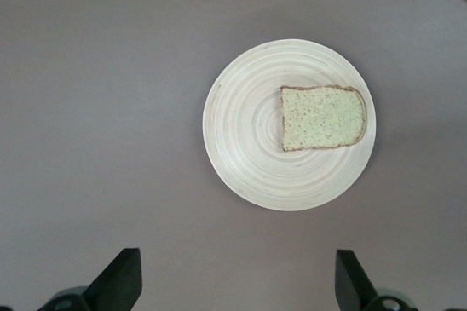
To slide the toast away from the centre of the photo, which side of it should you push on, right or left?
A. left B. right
A

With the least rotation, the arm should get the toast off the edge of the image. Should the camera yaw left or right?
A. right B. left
B

